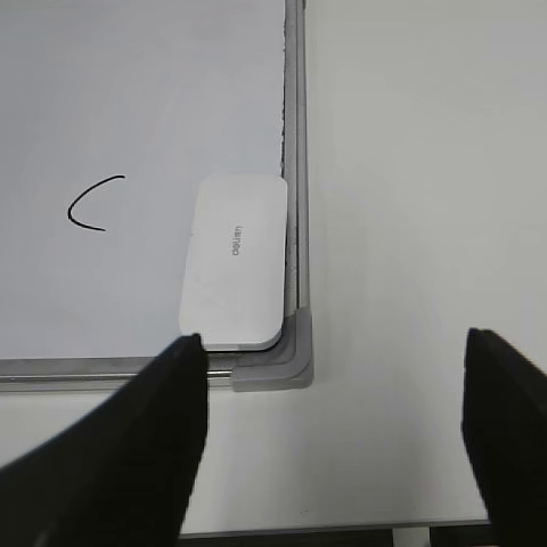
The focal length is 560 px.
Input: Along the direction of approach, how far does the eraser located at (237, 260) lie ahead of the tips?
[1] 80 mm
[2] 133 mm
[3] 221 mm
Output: [3]
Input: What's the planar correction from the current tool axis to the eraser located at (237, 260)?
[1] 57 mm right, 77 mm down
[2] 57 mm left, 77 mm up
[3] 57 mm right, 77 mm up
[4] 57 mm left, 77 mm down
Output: [4]
